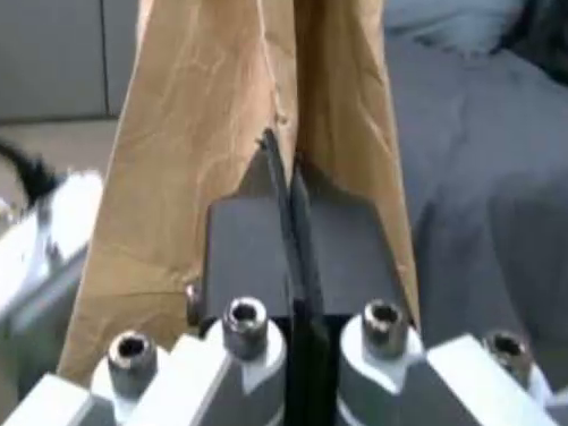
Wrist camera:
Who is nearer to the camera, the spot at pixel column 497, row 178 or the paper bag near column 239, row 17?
Going with the paper bag near column 239, row 17.
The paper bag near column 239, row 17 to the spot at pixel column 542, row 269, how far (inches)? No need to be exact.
Just about 22 inches.
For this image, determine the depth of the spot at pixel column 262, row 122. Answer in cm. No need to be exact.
Roughly 15 centimeters from the viewpoint.
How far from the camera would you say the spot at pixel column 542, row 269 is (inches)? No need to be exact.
The depth is 25 inches.
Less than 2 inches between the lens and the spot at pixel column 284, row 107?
no
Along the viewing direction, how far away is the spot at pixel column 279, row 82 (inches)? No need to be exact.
That's 5 inches.
